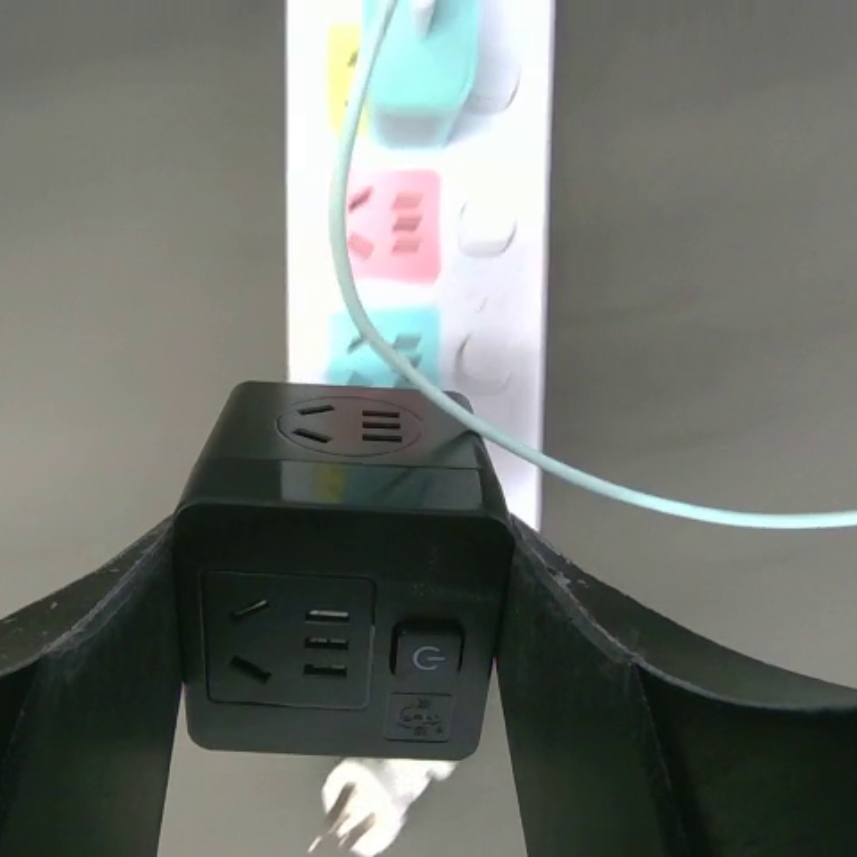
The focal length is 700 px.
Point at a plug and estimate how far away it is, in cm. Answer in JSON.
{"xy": [345, 534], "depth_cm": 11.7}
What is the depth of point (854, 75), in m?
0.23
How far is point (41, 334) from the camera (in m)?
0.24
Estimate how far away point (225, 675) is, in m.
0.13
